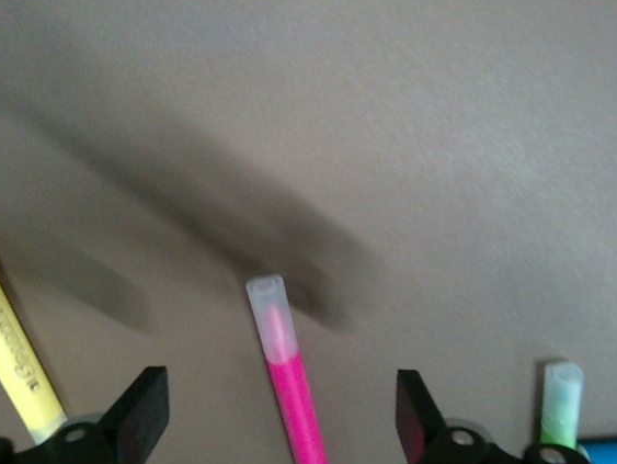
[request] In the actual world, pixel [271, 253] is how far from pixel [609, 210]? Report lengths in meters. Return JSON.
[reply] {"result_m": 0.137}
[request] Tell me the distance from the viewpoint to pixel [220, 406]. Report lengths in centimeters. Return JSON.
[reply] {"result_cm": 20.1}
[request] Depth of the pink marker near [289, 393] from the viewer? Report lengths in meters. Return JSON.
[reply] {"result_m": 0.185}
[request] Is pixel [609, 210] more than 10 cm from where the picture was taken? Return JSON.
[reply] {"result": true}
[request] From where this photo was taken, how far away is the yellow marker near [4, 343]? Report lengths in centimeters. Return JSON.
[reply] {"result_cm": 17.4}
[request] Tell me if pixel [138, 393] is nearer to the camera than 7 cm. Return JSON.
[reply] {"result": false}
